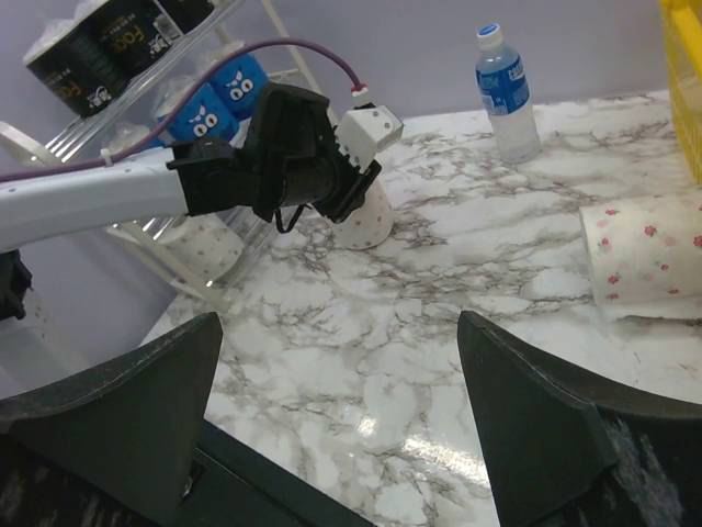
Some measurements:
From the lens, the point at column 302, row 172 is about 0.469 m away.
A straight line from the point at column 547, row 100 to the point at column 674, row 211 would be 0.422 m long.
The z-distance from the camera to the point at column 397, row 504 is 0.452 m.
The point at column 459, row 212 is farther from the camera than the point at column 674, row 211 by 0.279 m.
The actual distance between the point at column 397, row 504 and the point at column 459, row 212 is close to 0.421 m.
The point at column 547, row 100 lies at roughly 0.744 m from the camera.
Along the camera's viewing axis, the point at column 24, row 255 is 0.716 m out.
